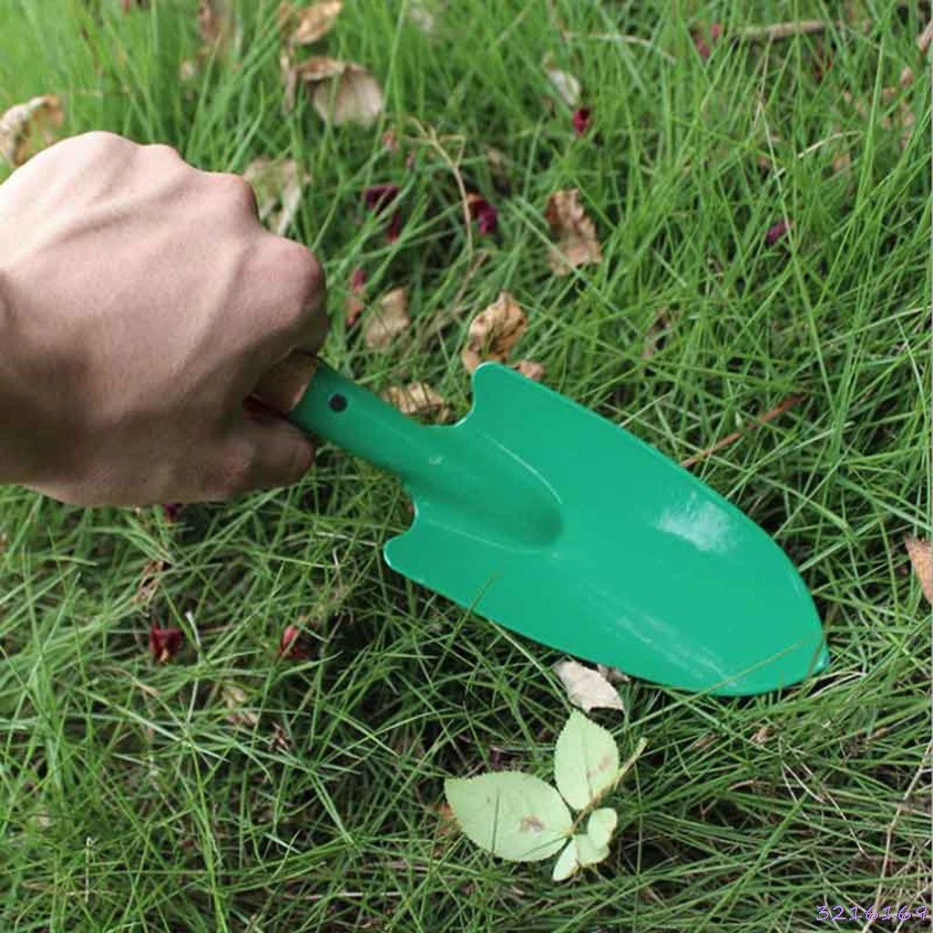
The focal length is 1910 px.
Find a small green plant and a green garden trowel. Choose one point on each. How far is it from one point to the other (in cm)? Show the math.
Small green plant: at (543, 806), depth ≈ 62.0 cm
Green garden trowel: at (579, 538), depth ≈ 67.6 cm
Offset in the image plane ≈ 8.6 cm
Depth offset = 67.6 − 62.0 = 5.6 cm
Distance = √(offset in the image plane² + depth offset²) = √(8.6² + 5.6²) = 10.3 cm
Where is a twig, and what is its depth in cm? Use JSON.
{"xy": [791, 29], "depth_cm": 72.7}
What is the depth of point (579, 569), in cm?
67.2
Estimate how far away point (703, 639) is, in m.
0.65
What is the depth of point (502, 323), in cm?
70.4
